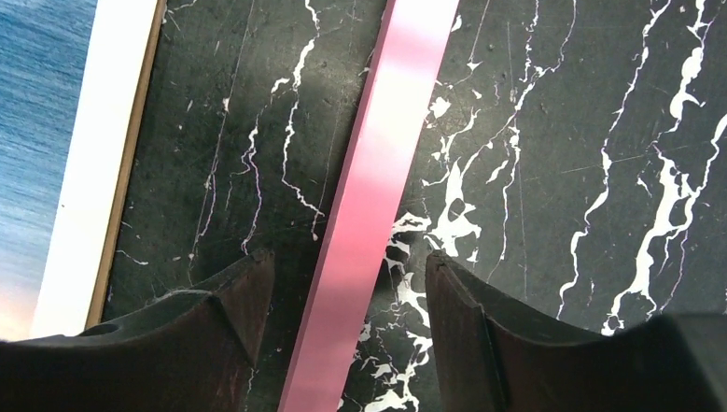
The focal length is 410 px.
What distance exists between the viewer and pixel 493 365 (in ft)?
0.225

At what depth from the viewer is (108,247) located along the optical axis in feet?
0.483

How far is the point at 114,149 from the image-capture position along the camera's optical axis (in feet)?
0.455

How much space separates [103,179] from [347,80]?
0.093m

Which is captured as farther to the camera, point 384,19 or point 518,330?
point 384,19

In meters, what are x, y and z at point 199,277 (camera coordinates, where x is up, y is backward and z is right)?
(-0.028, -0.157, -0.064)

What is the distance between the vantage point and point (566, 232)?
0.175 m

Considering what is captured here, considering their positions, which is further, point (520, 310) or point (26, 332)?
point (26, 332)

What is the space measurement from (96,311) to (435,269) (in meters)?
0.128

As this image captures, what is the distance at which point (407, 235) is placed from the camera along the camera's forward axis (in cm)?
16.5

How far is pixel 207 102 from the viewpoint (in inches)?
5.66

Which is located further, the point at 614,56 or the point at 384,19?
the point at 614,56

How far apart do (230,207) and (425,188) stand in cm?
7.6

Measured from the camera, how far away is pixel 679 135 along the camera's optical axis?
0.172 metres

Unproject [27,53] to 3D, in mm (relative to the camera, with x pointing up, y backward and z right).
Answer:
(49, -129, -107)

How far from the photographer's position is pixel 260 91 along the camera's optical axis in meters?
0.145

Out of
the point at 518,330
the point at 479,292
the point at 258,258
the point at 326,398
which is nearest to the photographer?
the point at 518,330

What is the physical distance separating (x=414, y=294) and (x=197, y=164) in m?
0.101

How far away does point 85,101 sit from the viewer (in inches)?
5.26

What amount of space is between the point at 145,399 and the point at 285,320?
106 mm

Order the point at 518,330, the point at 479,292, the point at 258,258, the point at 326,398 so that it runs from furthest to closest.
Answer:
the point at 326,398 → the point at 258,258 → the point at 479,292 → the point at 518,330

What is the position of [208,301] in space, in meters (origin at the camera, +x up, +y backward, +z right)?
(-0.022, -0.092, -0.035)
